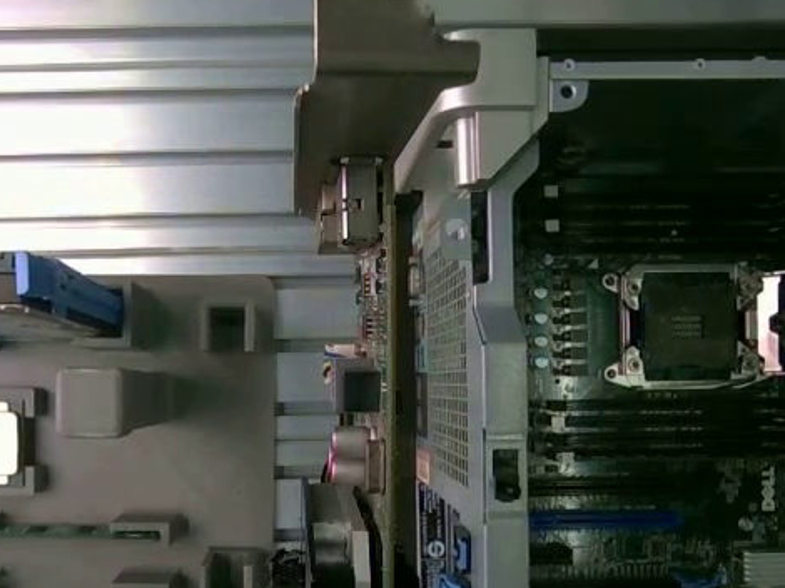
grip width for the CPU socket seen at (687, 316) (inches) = 3.2
